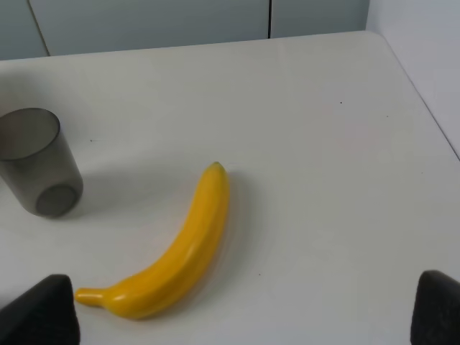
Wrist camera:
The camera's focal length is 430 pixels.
- how much left or right till im lined up with the yellow banana
Answer in a sentence.
- The side offset from the fingertips to the yellow banana works out to 4.8 centimetres left.
- Along the approach vector, what's the offset from the TCP to the grey translucent cup? Answer in a sentence.
- Along the tool axis, the grey translucent cup sits beyond the tool tip by 27.0 centimetres.
- How far does the arm still need to advance before the fingertips are even with the yellow banana? Answer in a sentence.
- Measured along the approach axis, the fingertips are short of the yellow banana by 23.5 centimetres.
